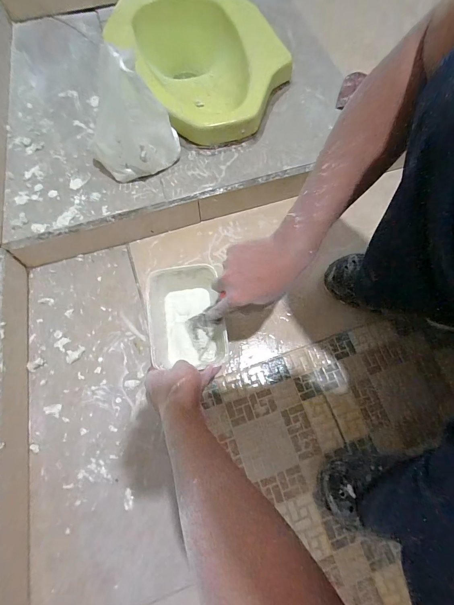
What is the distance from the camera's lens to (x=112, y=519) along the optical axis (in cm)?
46.2

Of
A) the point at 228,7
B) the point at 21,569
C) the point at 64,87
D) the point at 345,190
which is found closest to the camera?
the point at 345,190

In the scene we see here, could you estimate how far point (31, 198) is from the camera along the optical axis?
56.3 centimetres

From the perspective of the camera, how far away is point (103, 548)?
0.452m

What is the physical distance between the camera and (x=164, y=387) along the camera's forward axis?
37.1 centimetres

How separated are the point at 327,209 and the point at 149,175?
1.186 feet

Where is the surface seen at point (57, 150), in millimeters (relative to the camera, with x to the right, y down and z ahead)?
(-331, -297, 606)

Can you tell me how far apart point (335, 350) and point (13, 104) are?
2.644ft

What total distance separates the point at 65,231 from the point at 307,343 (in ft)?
1.558

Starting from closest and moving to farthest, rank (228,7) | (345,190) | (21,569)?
(345,190) < (21,569) < (228,7)

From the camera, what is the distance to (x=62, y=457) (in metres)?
0.487

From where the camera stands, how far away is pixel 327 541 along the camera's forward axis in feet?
1.513

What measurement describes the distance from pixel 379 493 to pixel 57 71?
1.006 meters

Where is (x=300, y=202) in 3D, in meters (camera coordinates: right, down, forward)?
(0.089, -0.122, 0.378)

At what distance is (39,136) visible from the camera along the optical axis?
2.025 feet

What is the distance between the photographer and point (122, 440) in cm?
49.9

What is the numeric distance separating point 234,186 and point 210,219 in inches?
3.42

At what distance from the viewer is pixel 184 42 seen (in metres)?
0.796

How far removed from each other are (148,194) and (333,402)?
49.1 cm

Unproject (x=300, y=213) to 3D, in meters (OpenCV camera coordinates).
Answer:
(0.089, -0.108, 0.376)

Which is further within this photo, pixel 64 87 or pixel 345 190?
pixel 64 87

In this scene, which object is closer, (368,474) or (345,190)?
(345,190)

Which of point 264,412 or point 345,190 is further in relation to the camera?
point 264,412
